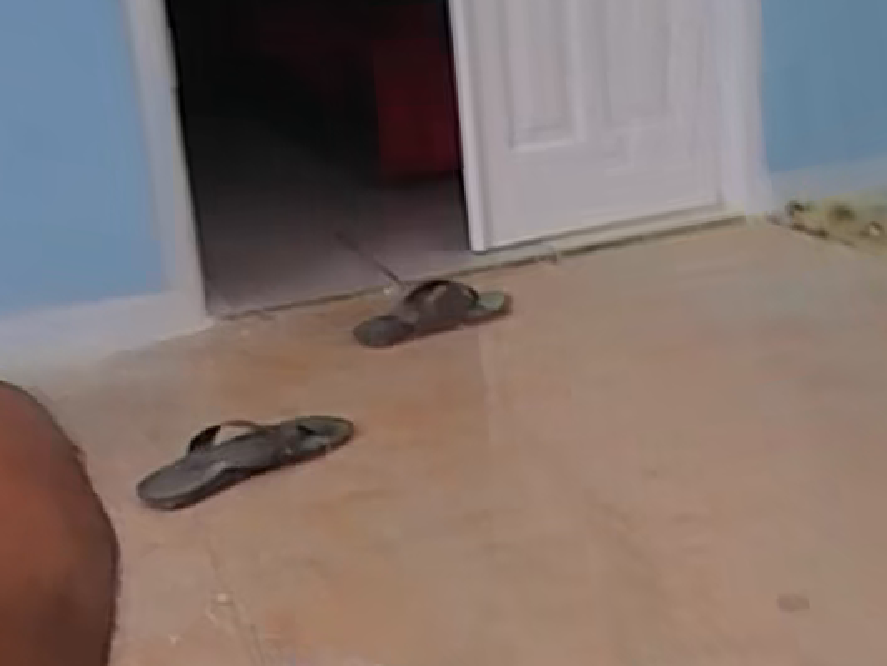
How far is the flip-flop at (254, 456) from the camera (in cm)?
147.6
